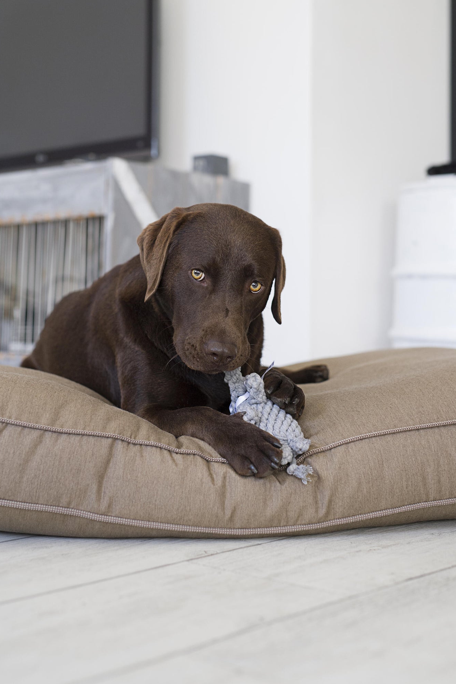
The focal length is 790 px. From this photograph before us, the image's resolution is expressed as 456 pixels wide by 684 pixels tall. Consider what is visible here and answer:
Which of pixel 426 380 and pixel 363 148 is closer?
pixel 426 380

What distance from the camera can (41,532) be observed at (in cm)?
150

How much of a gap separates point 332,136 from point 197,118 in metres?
0.77

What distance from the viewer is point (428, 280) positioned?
373cm

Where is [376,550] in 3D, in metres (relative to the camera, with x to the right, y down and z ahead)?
(0.27, 0.38, 1.43)

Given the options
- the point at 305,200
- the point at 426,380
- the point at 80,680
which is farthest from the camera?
the point at 305,200

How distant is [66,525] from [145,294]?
0.58 m

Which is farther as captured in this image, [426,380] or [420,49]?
[420,49]

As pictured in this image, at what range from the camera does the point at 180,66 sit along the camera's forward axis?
4.20m

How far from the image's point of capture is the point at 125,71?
416 centimetres

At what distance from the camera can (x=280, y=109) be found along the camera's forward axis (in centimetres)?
380

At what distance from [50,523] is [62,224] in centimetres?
267

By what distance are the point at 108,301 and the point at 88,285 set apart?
188 centimetres

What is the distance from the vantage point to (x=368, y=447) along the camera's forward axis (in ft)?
5.15

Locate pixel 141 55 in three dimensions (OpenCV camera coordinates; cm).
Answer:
(-45, -150, 409)

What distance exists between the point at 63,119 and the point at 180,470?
3.43m

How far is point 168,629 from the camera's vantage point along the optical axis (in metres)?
1.02

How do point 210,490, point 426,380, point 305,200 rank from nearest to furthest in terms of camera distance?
point 210,490, point 426,380, point 305,200

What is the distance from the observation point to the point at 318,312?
12.4ft

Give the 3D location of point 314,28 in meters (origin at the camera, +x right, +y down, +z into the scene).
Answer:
(0.40, -1.47, 3.68)

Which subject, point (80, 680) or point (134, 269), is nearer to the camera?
point (80, 680)

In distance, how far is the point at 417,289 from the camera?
3.78 meters

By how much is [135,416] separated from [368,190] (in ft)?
9.05
